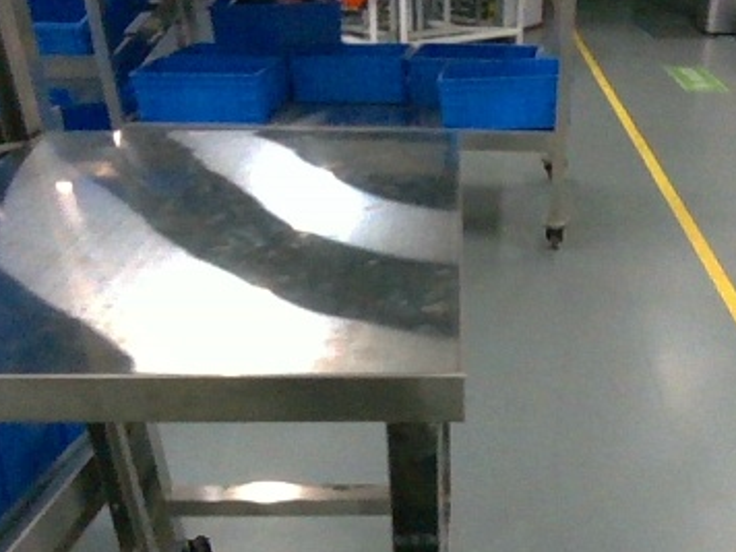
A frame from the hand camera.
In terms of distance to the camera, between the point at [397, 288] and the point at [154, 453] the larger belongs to the point at [154, 453].
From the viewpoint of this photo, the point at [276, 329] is 61.9 cm away.
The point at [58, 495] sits 126.6 cm from the camera.
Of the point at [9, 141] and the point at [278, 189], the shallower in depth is the point at [278, 189].
